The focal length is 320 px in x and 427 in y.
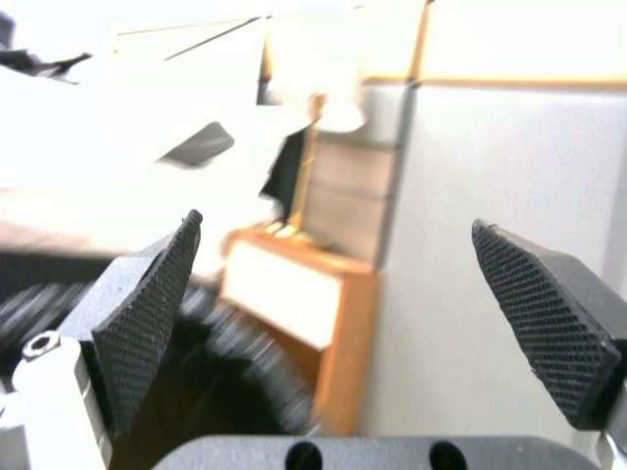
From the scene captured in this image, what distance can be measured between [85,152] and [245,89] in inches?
30.93

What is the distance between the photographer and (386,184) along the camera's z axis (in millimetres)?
1027

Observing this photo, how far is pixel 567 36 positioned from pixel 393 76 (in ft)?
1.485

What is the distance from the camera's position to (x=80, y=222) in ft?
2.027

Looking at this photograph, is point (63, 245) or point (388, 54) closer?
point (63, 245)

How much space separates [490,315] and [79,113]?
1.007 m

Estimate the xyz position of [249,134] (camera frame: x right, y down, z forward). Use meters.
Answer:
(-0.220, -0.259, 1.079)

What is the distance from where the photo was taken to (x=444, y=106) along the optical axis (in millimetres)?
948

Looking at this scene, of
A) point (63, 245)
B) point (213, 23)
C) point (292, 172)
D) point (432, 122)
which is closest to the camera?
point (63, 245)

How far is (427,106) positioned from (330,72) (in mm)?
323

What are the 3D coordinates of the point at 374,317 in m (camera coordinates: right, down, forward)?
(0.191, 0.193, 1.009)

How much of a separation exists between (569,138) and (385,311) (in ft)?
1.929

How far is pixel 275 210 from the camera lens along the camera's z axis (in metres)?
1.161

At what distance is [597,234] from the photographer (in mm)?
741

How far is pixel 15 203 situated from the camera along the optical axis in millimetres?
530

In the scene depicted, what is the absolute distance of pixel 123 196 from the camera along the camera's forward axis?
0.686 m

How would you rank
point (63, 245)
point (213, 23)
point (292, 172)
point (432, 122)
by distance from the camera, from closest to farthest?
point (63, 245), point (432, 122), point (292, 172), point (213, 23)

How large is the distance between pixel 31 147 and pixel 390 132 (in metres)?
0.889

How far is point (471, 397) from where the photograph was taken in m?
0.856

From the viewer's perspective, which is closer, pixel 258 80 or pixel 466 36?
pixel 466 36

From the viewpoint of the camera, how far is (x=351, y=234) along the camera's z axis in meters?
1.081

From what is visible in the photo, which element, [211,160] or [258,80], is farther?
[258,80]

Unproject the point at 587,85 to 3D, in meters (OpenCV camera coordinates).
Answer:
(0.668, -0.276, 0.771)
